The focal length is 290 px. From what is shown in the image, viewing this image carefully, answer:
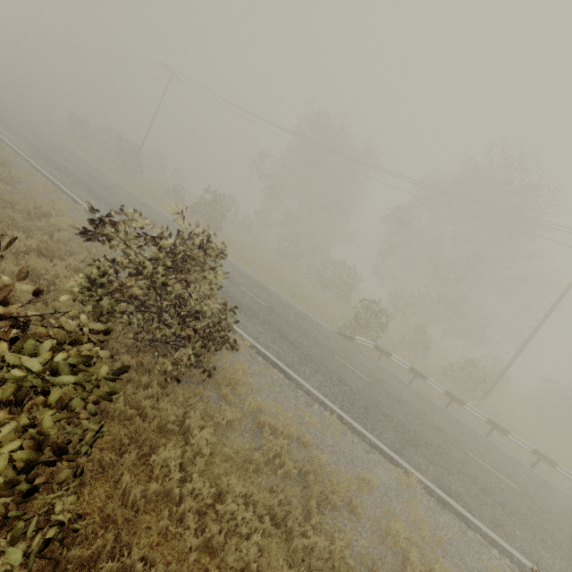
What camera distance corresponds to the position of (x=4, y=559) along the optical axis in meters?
1.91

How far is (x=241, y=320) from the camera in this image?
11.3 meters

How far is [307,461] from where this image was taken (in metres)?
6.56

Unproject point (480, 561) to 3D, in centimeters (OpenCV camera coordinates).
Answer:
(439, 622, 646)

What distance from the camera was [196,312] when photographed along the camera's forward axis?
16.9ft

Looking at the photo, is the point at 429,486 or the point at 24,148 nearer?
the point at 429,486

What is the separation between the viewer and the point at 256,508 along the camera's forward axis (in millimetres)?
5066

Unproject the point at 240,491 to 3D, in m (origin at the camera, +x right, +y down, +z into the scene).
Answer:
(-0.77, 3.50, 4.88)

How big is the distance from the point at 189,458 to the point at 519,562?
838 cm

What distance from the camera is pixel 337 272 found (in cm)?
2553

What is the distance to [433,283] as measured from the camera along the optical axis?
78.2 feet

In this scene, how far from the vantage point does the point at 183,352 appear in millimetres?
5820

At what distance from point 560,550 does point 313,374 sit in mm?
8229

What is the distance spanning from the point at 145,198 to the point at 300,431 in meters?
23.7

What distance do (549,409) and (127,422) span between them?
29621 millimetres

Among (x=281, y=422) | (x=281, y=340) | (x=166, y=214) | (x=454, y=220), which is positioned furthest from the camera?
(x=454, y=220)

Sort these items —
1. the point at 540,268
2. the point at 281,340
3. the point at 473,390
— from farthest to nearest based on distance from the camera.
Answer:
the point at 540,268, the point at 473,390, the point at 281,340

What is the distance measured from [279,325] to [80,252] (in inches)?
308

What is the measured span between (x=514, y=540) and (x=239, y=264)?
17744 mm

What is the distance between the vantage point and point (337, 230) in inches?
1312

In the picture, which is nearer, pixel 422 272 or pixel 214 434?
pixel 214 434

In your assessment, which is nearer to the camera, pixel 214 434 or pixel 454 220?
pixel 214 434
